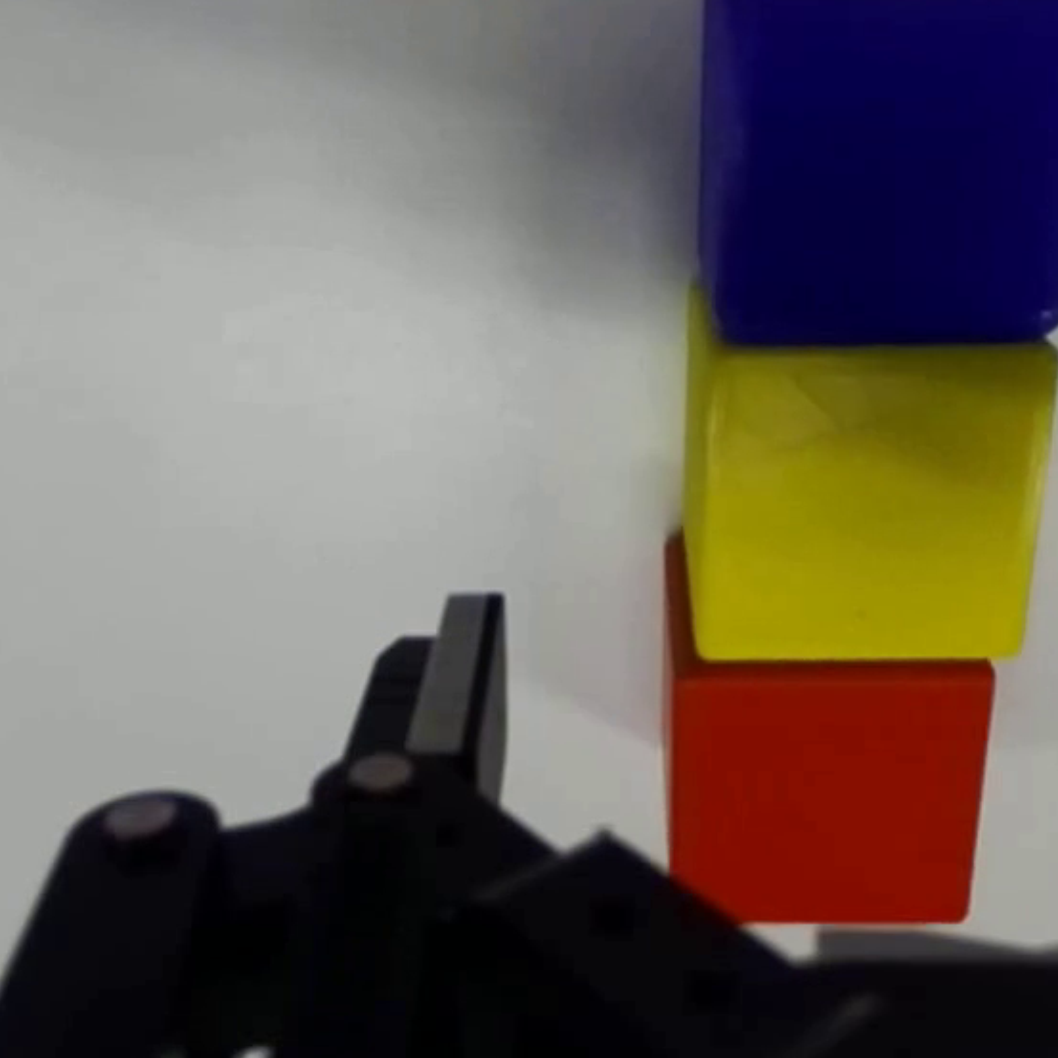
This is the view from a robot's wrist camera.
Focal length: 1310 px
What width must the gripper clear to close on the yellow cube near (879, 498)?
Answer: About 52 millimeters
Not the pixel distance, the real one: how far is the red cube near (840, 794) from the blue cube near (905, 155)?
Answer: About 100 millimeters
